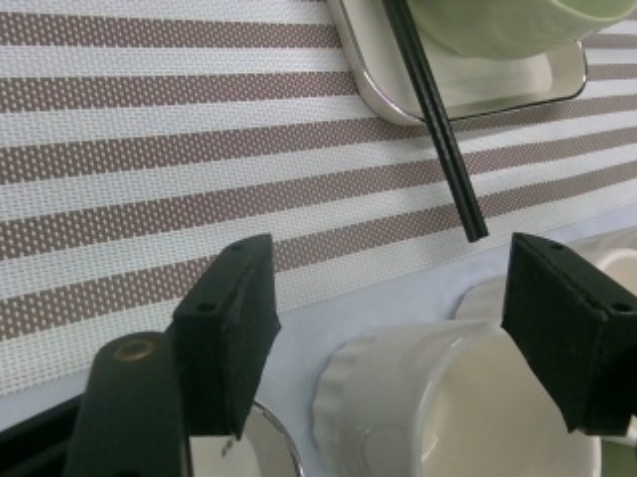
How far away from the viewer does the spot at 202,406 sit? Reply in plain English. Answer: The spot at 202,406 sits 0.07 metres from the camera.
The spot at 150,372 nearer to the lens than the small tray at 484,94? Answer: yes
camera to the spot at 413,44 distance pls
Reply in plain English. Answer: The photo places the spot at 413,44 at a depth of 0.18 metres.
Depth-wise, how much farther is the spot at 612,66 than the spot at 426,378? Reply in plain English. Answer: The difference in camera distance, the spot at 612,66 minus the spot at 426,378, is 0.18 metres.
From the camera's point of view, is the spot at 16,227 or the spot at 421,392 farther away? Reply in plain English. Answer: Between the spot at 421,392 and the spot at 16,227, the greater distance from the camera belongs to the spot at 16,227.
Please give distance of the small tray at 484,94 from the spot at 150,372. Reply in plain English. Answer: Measured point to point, the small tray at 484,94 and the spot at 150,372 are 0.21 metres apart.
